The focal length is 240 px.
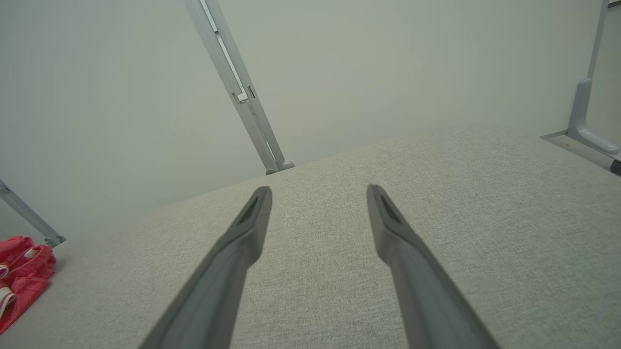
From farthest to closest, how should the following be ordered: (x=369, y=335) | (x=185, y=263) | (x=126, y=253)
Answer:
(x=126, y=253) > (x=185, y=263) > (x=369, y=335)

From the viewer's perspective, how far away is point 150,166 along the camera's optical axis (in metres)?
0.766

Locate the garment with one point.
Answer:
(19, 276)

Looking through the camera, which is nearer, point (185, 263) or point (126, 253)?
point (185, 263)

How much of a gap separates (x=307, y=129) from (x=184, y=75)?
366mm

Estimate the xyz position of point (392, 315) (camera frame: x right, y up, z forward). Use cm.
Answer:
(6.9, -11.9, 19.7)

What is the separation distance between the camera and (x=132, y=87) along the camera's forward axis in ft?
2.061

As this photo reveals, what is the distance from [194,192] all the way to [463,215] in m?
0.806

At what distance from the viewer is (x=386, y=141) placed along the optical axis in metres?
0.444

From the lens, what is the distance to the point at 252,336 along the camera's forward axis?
21.4 cm

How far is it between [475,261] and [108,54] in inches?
33.27

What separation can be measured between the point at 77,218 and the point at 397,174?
1.125 metres

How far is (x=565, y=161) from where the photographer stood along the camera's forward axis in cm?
28.8

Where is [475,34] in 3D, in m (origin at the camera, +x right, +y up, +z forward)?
(0.434, 0.365, 0.605)

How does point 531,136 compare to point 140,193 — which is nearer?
point 531,136

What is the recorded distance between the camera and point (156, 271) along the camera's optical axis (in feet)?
1.061

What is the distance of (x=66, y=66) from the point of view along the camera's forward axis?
22.96 inches

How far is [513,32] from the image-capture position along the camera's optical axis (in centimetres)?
60.6
